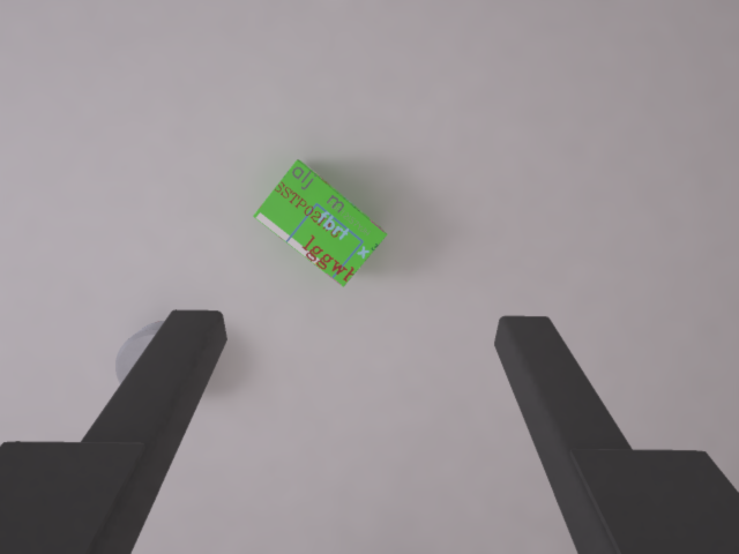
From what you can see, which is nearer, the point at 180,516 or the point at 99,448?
the point at 99,448

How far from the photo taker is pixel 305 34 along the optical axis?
1.302 ft

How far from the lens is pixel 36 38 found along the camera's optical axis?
383 millimetres

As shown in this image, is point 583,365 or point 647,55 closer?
point 647,55

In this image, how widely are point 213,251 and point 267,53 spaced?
195 millimetres

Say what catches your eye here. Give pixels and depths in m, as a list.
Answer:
- box (320,223): 0.381 m

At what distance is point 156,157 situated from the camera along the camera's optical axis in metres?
0.41

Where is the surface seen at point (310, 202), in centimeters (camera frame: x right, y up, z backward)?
(-5.2, 6.5, -37.6)

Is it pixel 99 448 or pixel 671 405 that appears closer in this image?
pixel 99 448

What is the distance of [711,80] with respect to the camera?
43.2cm

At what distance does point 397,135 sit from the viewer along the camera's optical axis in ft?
1.39

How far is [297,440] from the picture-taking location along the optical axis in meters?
0.49

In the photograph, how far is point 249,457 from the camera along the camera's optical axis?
490 mm

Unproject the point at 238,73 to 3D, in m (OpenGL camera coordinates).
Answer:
(-0.122, 0.190, -0.400)

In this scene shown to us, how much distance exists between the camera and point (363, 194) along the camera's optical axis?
433mm

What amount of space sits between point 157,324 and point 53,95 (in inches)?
9.09

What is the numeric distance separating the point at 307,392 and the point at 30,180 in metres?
0.34

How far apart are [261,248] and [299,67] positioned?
177 mm
